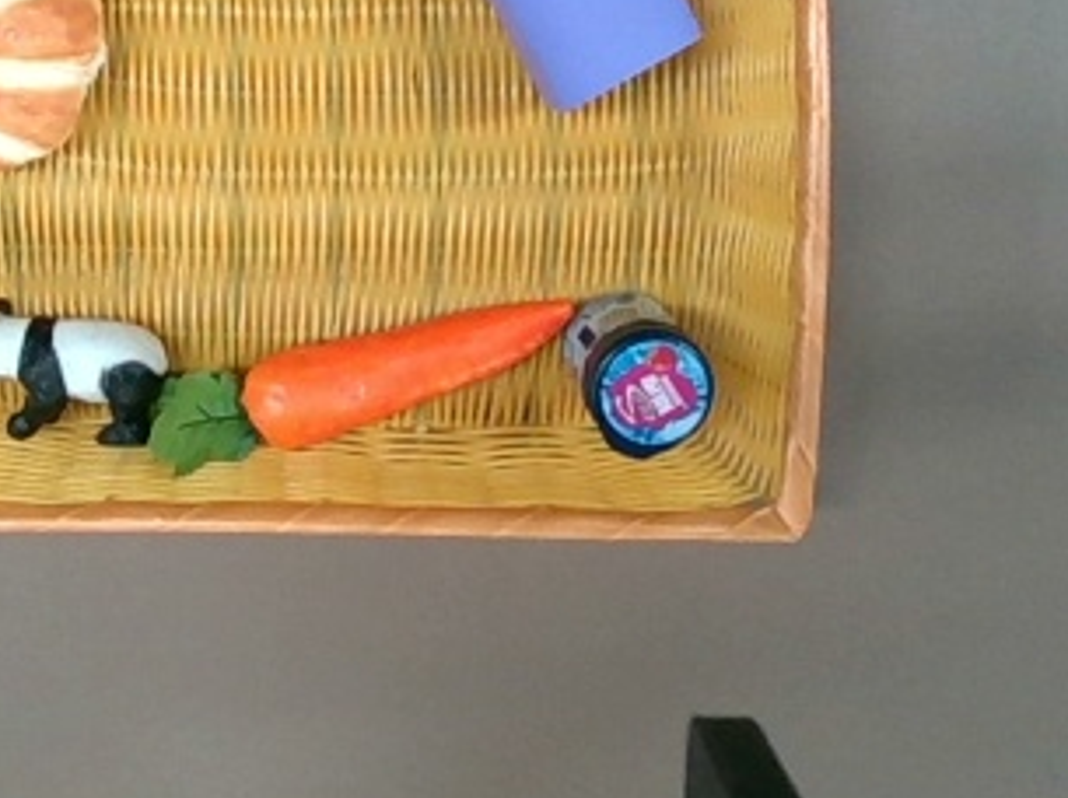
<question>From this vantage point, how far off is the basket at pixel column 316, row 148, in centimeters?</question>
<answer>Roughly 58.0 centimeters from the viewpoint.</answer>
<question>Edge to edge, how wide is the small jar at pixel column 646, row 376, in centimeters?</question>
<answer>The small jar at pixel column 646, row 376: about 4.6 centimeters.</answer>
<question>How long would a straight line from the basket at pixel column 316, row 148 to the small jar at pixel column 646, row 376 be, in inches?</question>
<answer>Just about 6.8 inches.</answer>
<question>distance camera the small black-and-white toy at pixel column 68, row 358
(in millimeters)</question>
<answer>565 millimeters, roughly.</answer>
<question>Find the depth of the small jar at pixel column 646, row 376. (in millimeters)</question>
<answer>That's 505 millimeters.</answer>
